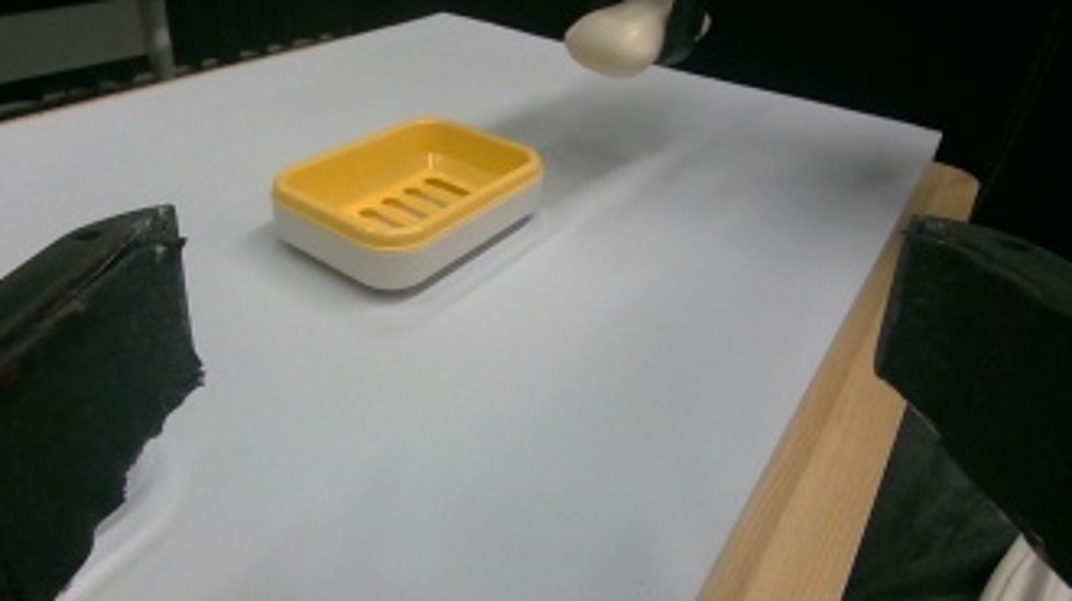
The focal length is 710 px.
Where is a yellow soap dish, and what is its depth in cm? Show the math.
Pixel: (397, 203)
Edges: (300, 245), (533, 155)
Size in pixels = sqrt((533 - 300)^2 + (245 - 155)^2) = 250 px
Physical size: about 13.4 cm
Depth = focal length * physical size / size in pixels = 710 * 13.4 / 250 = 38.1 cm
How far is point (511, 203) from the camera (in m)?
0.363
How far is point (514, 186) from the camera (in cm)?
36.2
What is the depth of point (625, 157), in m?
0.479
